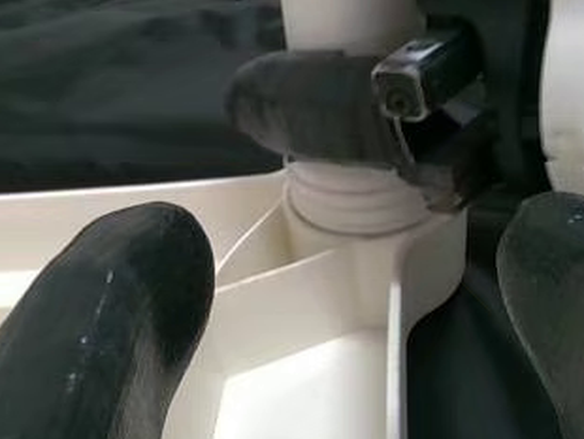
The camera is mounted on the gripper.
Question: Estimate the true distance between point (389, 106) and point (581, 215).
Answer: ~5.3 cm

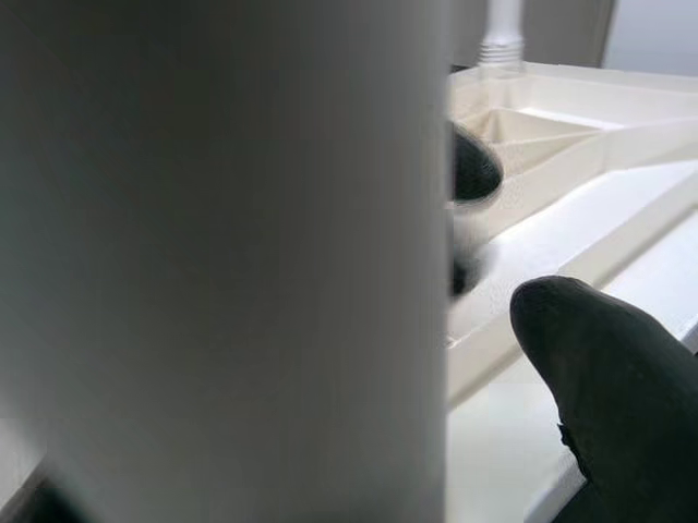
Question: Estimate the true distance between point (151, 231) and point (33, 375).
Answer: ~3.2 cm

